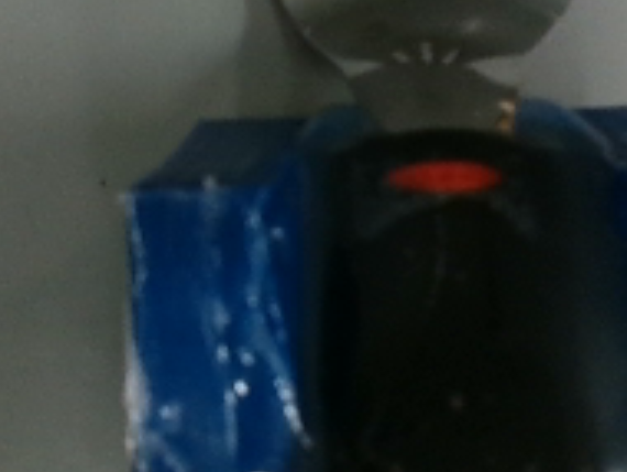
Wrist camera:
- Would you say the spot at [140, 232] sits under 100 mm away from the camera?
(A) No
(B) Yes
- B
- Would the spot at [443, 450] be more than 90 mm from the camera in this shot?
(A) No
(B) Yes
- A
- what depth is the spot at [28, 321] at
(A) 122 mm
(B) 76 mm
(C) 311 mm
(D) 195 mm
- A
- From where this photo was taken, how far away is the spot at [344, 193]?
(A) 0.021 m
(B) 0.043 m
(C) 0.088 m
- C
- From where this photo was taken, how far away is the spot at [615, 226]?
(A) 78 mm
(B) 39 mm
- A
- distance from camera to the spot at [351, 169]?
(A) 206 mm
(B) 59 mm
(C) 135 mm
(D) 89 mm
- D
